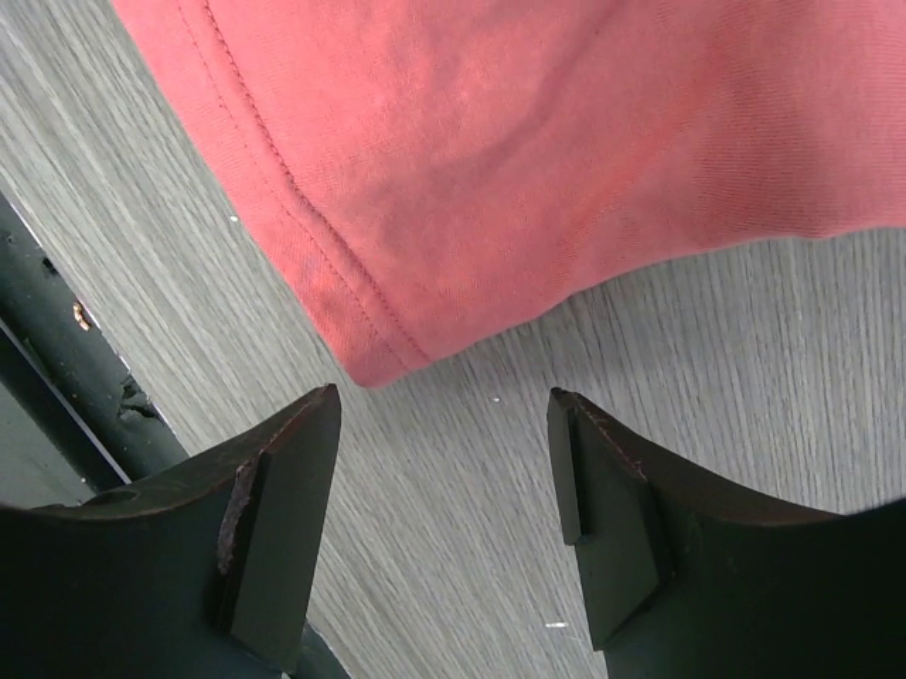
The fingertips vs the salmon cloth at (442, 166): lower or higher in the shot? lower
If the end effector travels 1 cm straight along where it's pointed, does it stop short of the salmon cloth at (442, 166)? yes
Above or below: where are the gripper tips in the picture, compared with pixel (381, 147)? below
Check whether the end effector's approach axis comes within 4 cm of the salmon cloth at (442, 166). no
